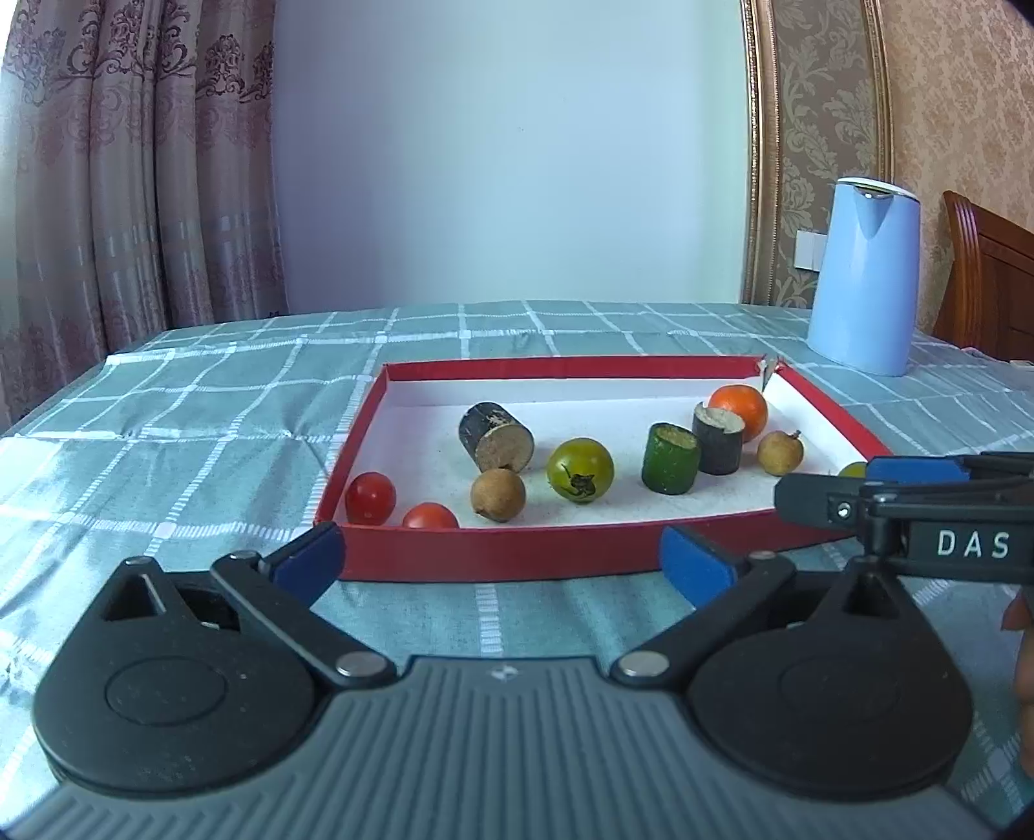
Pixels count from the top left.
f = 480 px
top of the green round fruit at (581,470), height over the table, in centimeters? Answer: ~3.2 cm
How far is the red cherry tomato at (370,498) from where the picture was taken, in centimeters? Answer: ~22.1 cm
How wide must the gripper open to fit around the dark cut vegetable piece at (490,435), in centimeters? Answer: ~3.1 cm
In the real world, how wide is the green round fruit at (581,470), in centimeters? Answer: ~3.3 cm
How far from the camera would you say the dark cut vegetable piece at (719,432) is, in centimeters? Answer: ~25.9 cm
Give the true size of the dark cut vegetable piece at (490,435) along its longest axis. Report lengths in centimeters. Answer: ~4.5 cm
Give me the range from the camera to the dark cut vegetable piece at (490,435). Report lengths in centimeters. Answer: ~25.3 cm
